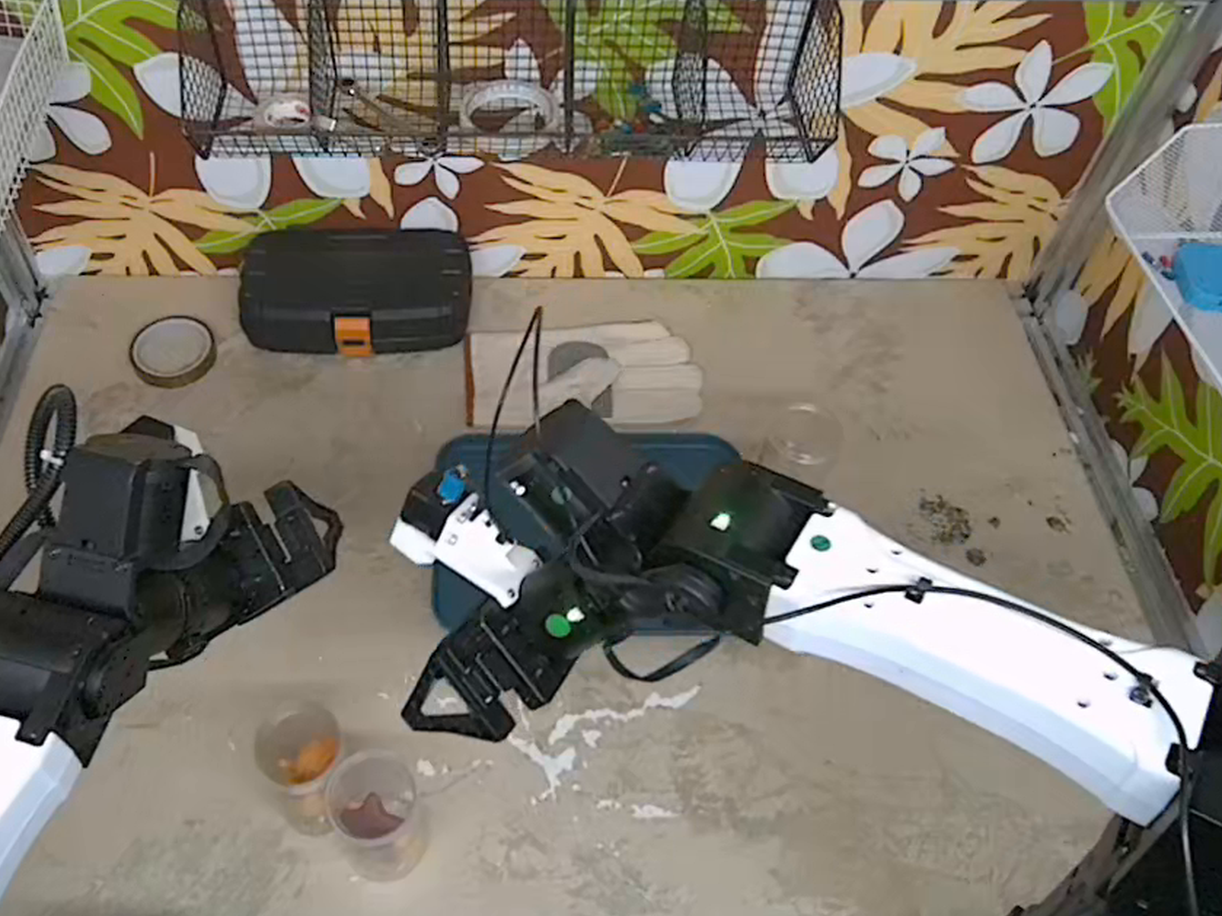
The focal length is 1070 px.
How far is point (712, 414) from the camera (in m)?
1.12
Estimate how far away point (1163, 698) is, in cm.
44.4
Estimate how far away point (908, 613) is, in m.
0.49
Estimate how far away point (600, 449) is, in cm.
57.5
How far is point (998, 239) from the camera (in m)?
1.23
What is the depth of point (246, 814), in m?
0.87
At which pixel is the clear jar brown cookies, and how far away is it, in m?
(379, 814), 0.794 m
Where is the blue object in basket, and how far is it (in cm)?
(1216, 278), 87.7 cm
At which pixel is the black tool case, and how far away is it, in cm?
(366, 291), 115.1 cm
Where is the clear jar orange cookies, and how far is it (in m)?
(300, 752), 0.825 m
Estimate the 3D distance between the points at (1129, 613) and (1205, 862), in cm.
63.8
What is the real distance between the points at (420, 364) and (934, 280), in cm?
62.3
